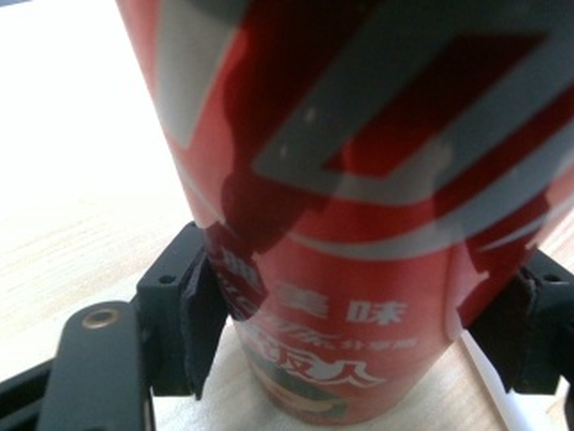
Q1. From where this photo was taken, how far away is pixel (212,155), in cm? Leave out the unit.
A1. 4

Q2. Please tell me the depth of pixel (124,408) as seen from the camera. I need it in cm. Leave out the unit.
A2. 5

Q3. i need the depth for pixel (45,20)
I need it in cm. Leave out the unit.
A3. 24

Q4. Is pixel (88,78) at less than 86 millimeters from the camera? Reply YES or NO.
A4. NO

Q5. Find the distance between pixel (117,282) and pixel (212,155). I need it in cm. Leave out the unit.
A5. 11

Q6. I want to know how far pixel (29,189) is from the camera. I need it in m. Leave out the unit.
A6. 0.16

